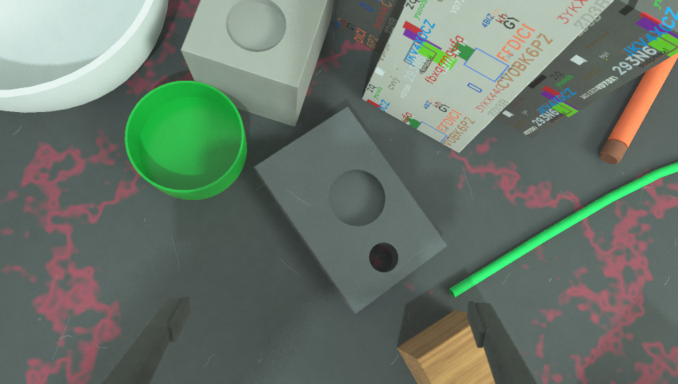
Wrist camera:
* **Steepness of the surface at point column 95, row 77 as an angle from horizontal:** 88°
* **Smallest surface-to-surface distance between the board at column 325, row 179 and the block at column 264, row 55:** 0.9 cm
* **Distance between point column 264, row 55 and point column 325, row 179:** 6.5 cm
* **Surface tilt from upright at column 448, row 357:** 90°
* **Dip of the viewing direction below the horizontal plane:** 78°
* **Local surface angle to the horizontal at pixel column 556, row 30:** 80°
